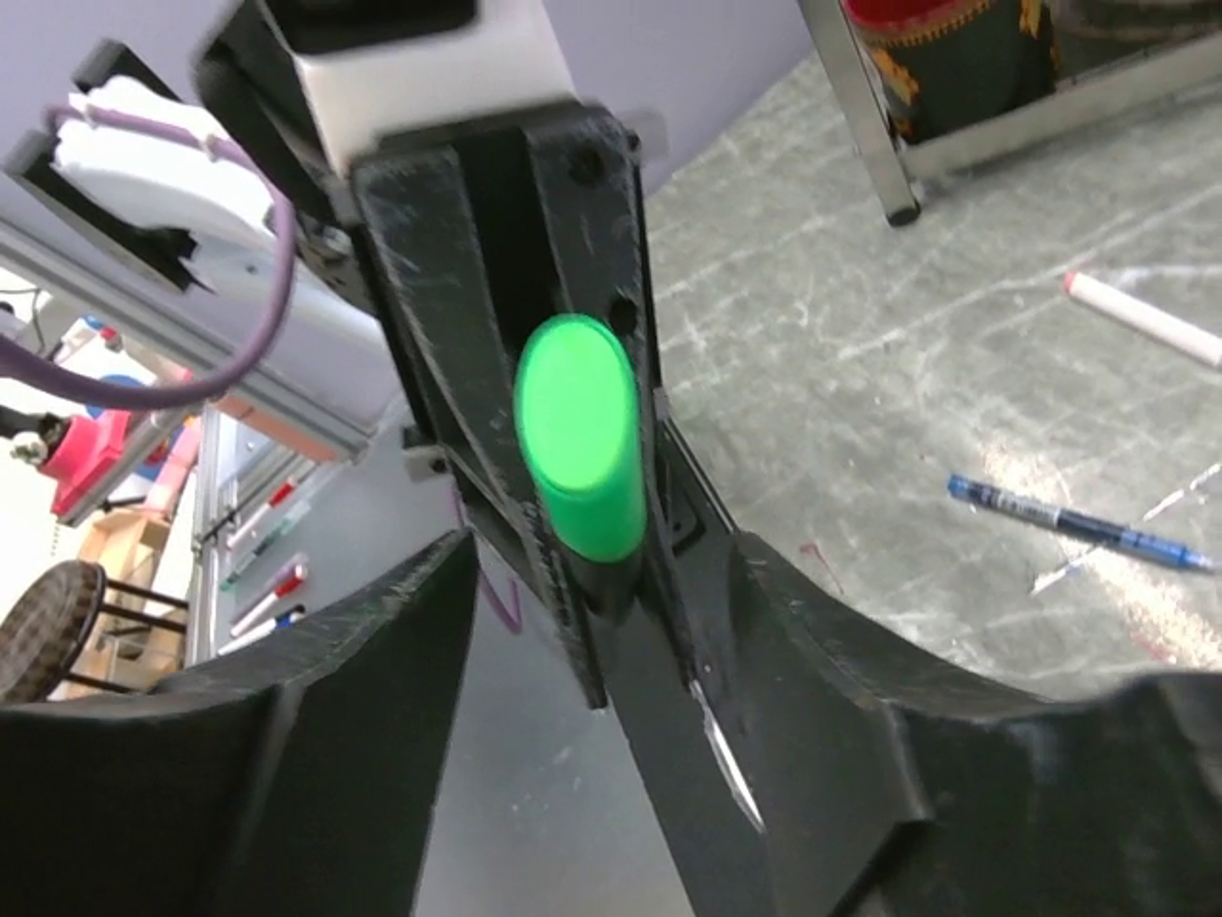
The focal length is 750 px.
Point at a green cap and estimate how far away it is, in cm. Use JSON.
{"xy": [575, 400], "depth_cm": 9.9}
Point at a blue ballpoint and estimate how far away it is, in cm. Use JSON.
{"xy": [1114, 535], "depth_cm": 35.0}
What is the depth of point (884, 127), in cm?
46.4
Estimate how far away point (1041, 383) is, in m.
0.41
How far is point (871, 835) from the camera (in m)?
0.06
